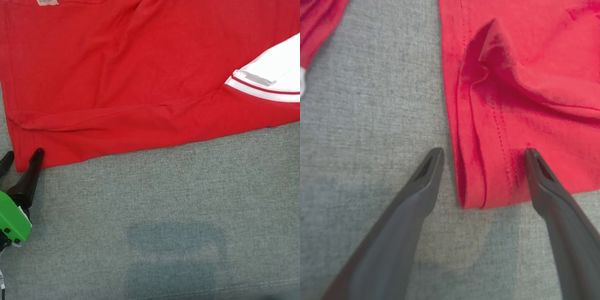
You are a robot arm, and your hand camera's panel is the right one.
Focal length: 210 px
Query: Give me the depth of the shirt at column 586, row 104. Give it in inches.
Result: 4.0 in
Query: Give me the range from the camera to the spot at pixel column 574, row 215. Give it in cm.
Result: 6.4 cm
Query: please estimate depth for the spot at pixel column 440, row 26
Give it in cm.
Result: 10.8 cm
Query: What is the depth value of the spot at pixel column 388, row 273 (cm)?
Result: 6.1 cm
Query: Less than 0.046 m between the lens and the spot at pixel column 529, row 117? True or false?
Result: False
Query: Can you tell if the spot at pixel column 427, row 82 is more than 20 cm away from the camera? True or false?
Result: False
